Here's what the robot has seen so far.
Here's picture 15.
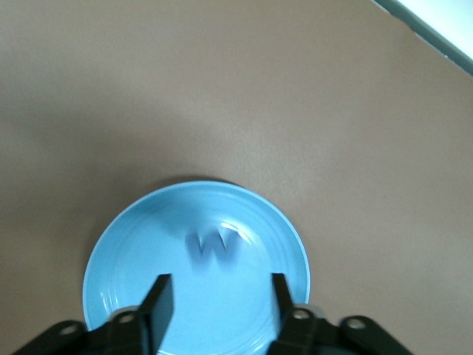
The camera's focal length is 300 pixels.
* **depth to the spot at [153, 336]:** 123 millimeters
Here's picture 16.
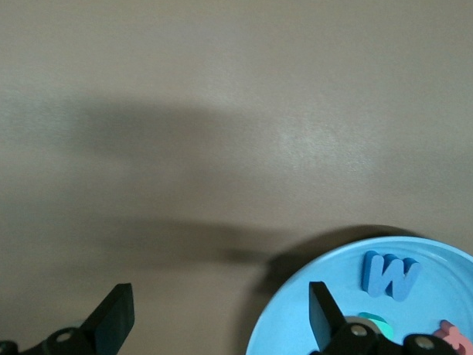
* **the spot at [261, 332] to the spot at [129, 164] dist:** 143 millimeters
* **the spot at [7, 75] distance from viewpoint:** 193 millimeters
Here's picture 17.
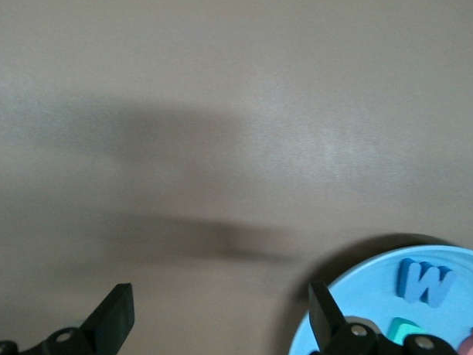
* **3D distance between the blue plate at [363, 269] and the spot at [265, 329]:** 87 millimeters
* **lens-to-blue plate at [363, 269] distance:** 205 millimeters
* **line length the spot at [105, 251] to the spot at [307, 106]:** 178 millimeters
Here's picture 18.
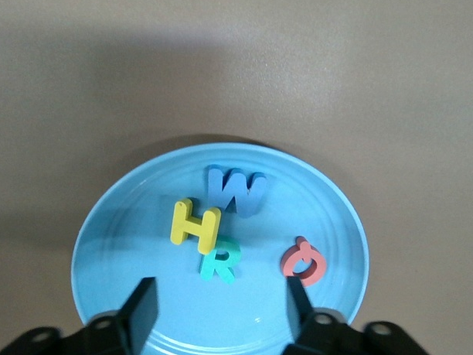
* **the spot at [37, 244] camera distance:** 206 millimeters
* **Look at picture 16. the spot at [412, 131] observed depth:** 204 millimeters
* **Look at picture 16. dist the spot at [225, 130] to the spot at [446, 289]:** 197 millimeters
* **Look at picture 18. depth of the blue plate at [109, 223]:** 190 millimeters
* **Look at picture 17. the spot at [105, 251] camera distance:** 217 millimeters
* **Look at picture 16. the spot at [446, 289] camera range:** 213 millimeters
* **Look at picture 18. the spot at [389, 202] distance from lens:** 214 millimeters
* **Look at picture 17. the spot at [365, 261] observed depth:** 200 millimeters
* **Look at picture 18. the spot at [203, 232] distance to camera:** 192 millimeters
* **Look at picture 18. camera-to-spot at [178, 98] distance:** 183 millimeters
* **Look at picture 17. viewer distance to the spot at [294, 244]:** 220 millimeters
